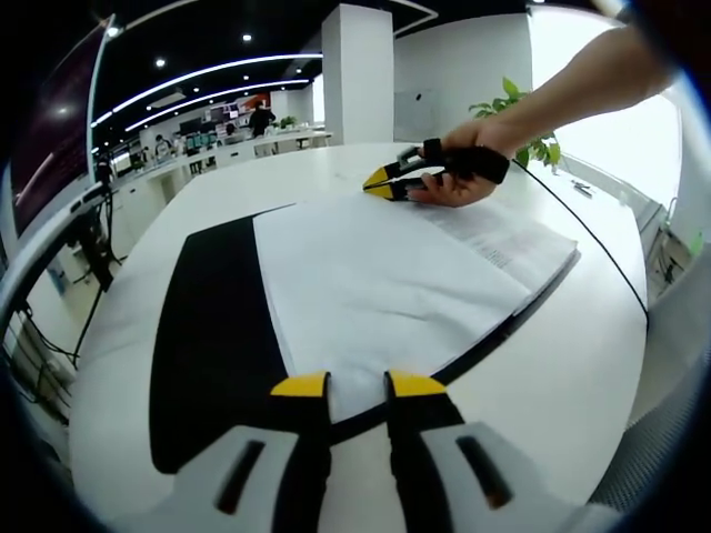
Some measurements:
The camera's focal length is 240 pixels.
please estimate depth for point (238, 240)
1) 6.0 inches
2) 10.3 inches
2
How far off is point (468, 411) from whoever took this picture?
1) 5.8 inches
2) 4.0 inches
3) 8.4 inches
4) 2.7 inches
2
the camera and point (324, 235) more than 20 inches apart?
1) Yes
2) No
2
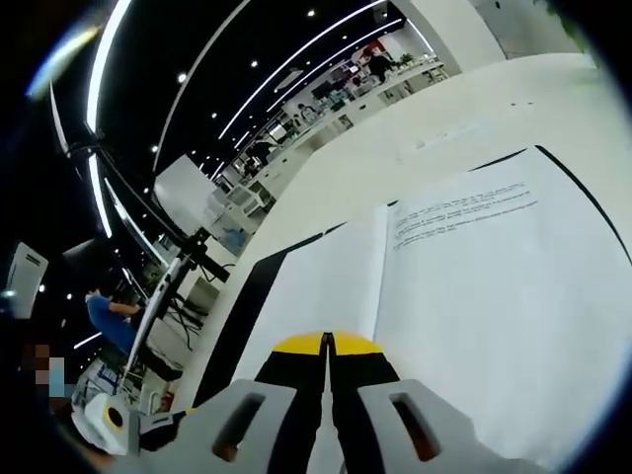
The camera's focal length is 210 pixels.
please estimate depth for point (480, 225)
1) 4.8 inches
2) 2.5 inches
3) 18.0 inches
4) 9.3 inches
1
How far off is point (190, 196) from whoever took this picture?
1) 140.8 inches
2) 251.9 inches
1
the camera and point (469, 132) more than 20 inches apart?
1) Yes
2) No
2
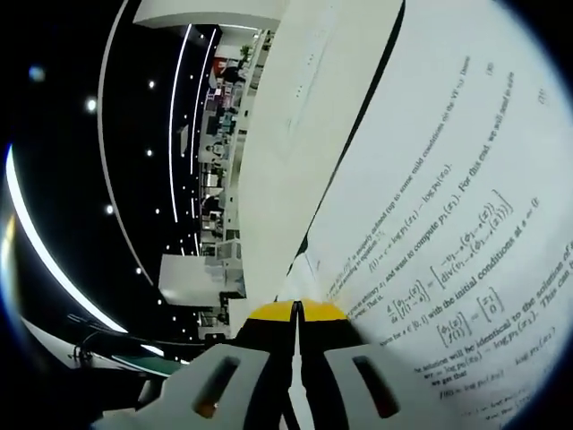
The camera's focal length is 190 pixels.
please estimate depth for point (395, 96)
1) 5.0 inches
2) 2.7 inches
2
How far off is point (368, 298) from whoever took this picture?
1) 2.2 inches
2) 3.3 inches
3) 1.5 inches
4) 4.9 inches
2
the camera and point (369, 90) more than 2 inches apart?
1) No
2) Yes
2
